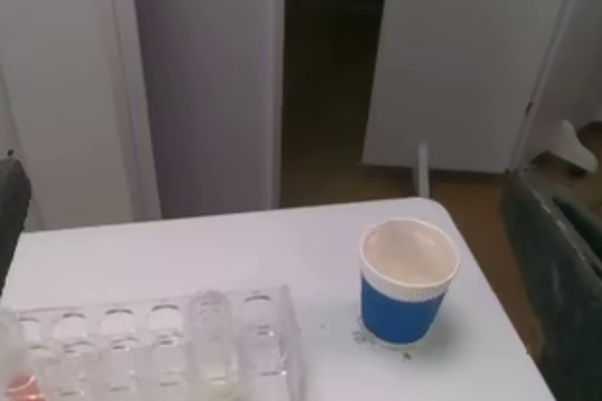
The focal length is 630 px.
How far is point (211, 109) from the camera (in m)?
1.33
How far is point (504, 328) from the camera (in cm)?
54.4
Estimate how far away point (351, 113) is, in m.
2.05
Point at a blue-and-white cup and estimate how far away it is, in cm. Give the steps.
Pixel: (407, 254)
Edge pixels: (409, 219), (409, 343)
Size in the image = 343 - 219 = 124 px
Actual size ≈ 10.4 cm
Depth = focal length · actual size / size in the image = 630 · 10.4 / 124 = 52.8 cm
